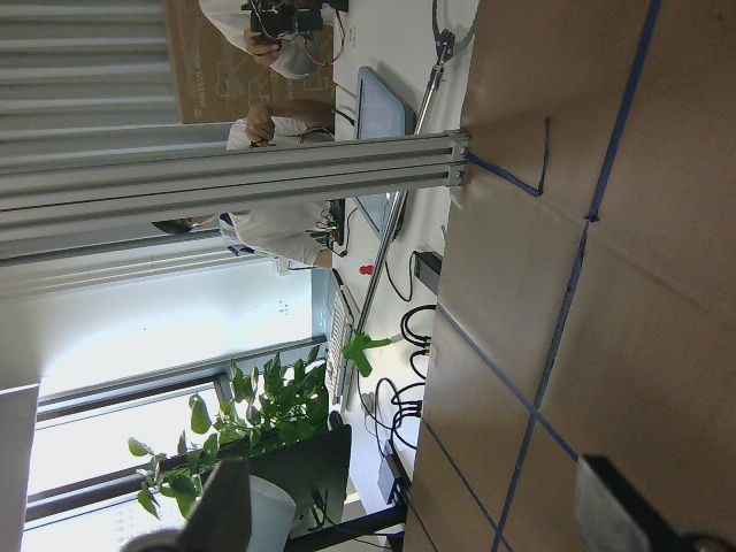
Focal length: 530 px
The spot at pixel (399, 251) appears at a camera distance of 107.3 cm.
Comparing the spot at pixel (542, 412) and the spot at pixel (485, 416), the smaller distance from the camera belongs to the spot at pixel (542, 412).
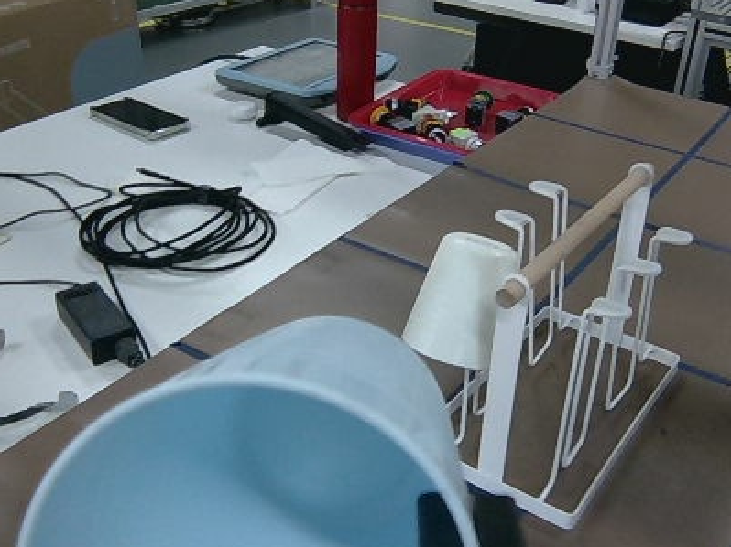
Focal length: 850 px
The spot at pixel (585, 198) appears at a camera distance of 102.1 cm.
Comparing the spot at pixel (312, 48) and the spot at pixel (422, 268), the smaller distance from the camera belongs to the spot at pixel (422, 268).
